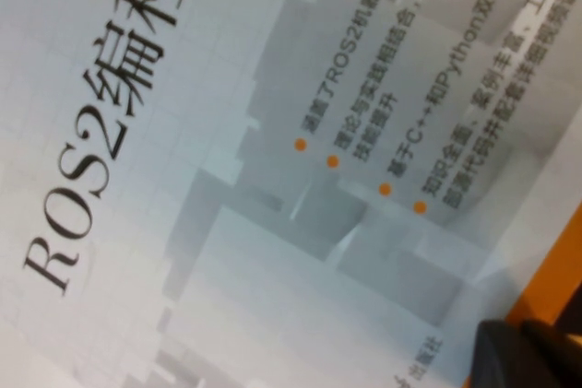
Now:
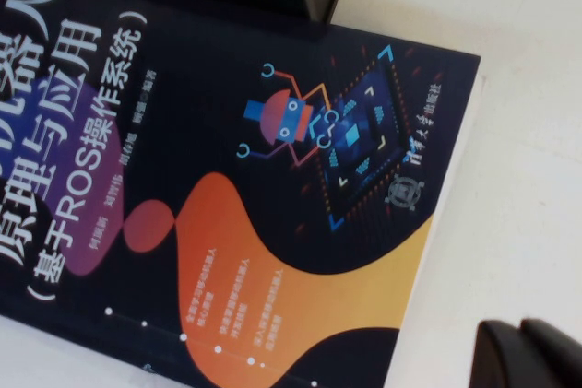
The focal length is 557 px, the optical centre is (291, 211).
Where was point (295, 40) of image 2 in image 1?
out of view
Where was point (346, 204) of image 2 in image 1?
out of view
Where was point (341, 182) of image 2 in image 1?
out of view
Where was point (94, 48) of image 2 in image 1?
out of view
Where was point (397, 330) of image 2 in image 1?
out of view
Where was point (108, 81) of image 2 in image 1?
out of view
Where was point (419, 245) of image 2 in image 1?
out of view
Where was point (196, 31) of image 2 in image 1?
out of view
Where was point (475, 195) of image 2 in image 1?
out of view
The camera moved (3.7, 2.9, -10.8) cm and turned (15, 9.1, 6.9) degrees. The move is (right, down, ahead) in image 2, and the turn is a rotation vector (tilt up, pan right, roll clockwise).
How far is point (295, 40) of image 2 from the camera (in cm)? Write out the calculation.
Same point in image 1: out of view, so can't triangulate
Depth ≈ 25.8 cm
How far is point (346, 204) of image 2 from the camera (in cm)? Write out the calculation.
Same point in image 1: out of view, so can't triangulate
Depth ≈ 24.3 cm
